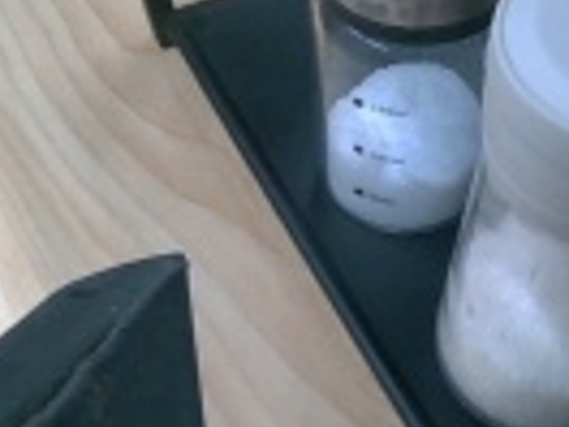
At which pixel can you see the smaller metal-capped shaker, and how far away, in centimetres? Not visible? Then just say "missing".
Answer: (407,40), 25.2 cm
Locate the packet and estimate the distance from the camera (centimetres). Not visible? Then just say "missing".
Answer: missing
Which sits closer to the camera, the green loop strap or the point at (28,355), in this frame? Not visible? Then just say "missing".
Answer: missing
